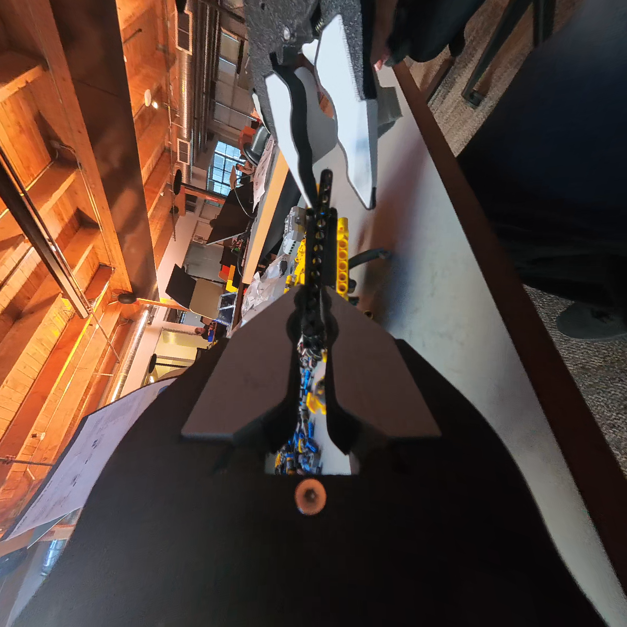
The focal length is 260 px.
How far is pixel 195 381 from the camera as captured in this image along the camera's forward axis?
0.078m

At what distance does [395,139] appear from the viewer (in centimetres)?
25.7

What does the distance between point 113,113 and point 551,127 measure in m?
4.948

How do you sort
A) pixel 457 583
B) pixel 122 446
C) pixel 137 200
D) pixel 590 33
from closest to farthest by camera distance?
pixel 457 583 < pixel 122 446 < pixel 590 33 < pixel 137 200

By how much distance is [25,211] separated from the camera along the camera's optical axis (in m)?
2.922

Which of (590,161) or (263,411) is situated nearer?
(263,411)

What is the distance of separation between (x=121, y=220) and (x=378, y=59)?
19.841ft

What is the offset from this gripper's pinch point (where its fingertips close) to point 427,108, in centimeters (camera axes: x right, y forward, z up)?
(11.2, 10.5, 18.5)

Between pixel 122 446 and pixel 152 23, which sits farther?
pixel 152 23

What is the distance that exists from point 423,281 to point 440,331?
39 mm

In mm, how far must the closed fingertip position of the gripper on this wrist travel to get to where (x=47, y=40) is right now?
4791

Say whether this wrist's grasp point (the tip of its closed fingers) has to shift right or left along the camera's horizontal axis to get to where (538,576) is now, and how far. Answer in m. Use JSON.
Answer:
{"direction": "right", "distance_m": 0.037}

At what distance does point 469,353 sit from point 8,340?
5495 millimetres

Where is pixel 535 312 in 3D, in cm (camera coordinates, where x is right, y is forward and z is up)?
(11.2, 13.3, 0.1)

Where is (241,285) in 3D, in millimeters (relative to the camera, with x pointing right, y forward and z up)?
(-601, 2205, 237)

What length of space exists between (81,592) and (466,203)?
0.726 feet

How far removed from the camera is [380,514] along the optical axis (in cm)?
4.7

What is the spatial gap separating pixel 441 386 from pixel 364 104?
0.166 meters

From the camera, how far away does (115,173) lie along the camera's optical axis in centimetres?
410.4

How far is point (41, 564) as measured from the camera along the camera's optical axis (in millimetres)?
4391

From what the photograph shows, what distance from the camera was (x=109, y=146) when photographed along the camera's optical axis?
3757mm

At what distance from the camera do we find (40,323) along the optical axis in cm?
384.7

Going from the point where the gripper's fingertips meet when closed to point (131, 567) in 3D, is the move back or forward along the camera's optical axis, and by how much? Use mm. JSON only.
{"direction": "back", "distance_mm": 111}

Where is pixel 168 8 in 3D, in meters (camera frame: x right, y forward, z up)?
(-2.496, 4.524, 5.248)

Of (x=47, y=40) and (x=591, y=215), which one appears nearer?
(x=591, y=215)

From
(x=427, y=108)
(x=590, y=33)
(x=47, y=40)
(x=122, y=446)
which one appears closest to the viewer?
(x=122, y=446)

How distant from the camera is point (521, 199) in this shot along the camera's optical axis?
252 millimetres
